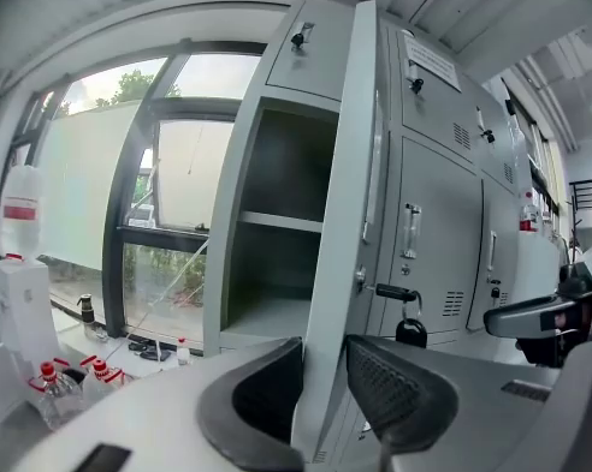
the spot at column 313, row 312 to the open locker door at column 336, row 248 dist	3.6 centimetres
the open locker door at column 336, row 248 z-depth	9.0 centimetres
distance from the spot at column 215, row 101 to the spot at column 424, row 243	130.8 centimetres
